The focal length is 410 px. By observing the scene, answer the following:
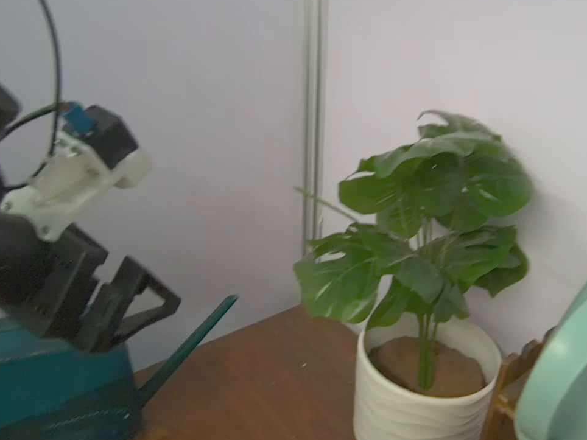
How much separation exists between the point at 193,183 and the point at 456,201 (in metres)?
0.48

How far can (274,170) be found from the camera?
857mm

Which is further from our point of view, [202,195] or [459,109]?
[202,195]

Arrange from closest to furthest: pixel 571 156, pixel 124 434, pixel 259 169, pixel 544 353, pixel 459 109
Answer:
pixel 544 353, pixel 571 156, pixel 459 109, pixel 124 434, pixel 259 169

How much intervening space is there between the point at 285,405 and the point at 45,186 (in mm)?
486

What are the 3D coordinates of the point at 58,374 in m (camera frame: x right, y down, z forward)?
(-0.268, 0.175, 0.557)

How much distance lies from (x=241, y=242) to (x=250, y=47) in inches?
12.88

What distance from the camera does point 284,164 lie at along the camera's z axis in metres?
0.87

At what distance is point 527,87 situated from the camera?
0.47m

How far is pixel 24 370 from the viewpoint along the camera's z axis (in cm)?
53.9

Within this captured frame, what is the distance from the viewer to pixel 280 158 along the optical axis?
2.810 feet

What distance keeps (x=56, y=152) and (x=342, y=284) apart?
9.55 inches

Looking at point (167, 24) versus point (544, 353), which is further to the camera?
point (167, 24)

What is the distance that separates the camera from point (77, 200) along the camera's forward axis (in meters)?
0.35

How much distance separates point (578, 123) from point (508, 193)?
0.380ft

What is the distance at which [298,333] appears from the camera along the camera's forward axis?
33.77 inches

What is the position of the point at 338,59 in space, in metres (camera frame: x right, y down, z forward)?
(0.089, -0.265, 0.774)

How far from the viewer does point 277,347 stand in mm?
825

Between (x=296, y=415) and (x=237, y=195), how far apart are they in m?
0.39

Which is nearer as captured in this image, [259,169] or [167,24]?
[167,24]

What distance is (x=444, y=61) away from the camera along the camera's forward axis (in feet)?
1.88

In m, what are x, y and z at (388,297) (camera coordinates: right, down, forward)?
(0.098, 0.074, 0.405)

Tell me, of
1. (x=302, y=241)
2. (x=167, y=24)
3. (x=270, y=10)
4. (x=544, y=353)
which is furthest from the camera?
(x=302, y=241)
